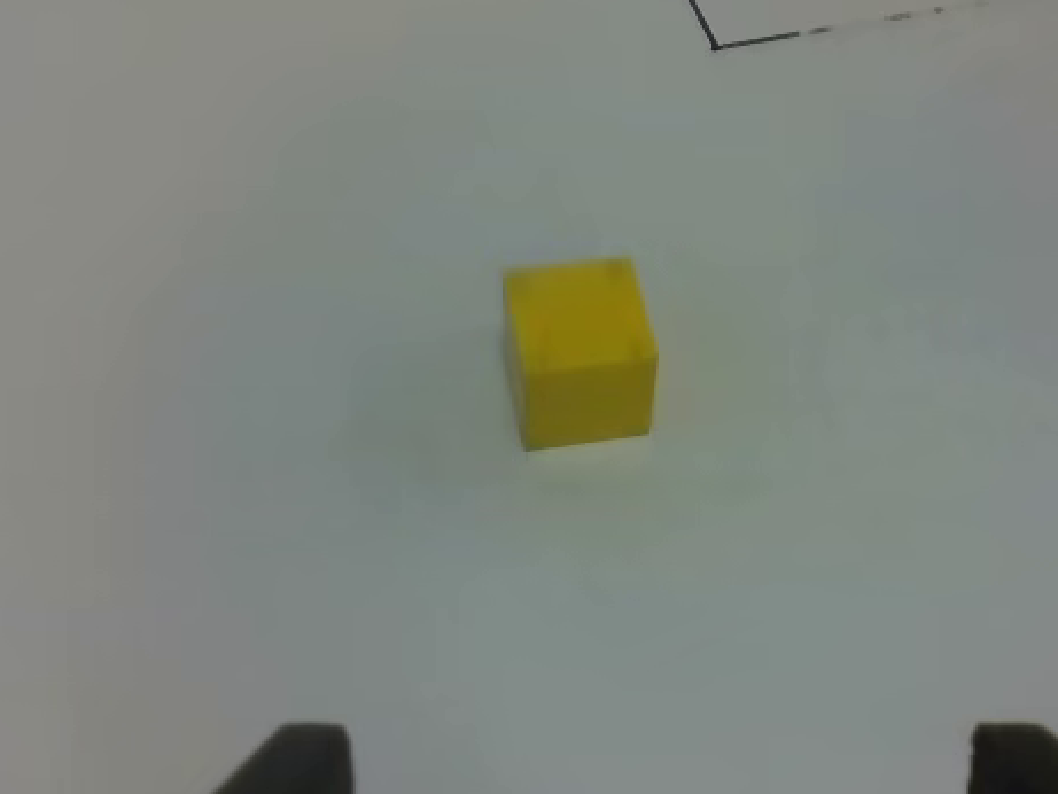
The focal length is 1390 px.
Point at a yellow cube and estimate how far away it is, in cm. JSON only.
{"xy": [579, 354], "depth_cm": 39.6}
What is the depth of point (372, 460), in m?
0.426
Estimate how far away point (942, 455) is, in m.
0.426
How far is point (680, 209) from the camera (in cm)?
48.6
